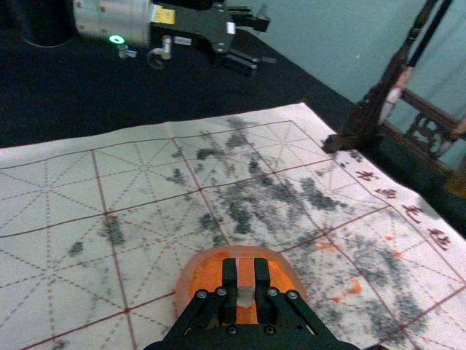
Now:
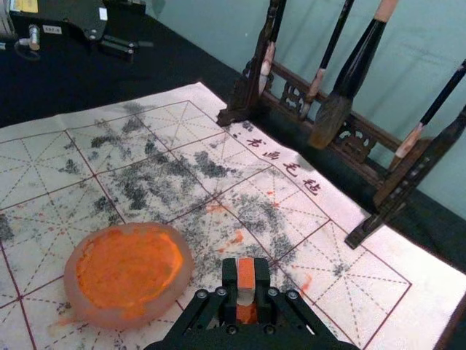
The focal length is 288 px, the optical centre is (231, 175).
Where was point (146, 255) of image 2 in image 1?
hidden
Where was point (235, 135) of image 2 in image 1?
[343, 165]
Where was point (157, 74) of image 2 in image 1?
[259, 90]
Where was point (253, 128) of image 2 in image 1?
[362, 159]
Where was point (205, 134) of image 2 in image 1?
[310, 159]
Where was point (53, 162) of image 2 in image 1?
[161, 169]
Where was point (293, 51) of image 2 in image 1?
[418, 78]
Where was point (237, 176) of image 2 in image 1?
[349, 212]
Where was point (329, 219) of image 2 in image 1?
[465, 285]
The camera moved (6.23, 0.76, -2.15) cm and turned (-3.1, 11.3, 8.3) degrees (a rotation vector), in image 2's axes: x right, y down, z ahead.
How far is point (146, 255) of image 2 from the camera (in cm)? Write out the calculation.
Match in image 1: hidden, so can't triangulate
Depth ≈ 24.2 cm
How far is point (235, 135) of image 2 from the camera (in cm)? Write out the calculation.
Match in image 1: (343, 165)
Lens distortion: small
With the camera's turn undone = (343, 165) rotated by (3.1, -11.3, -8.3) degrees = (279, 139)
Shift in x = 279 − 235 = 44 px
Pixels from centre = 279 − 231 = 48 px
Depth = (focal length × move right − pixels from centre × move ahead) ÷ shift = (288 × 6.23 − 48 × (-2.15)) ÷ 44 = (1794.24 − (-103.2)) ÷ 44 = 1897.44 ÷ 44 = 43.1 cm
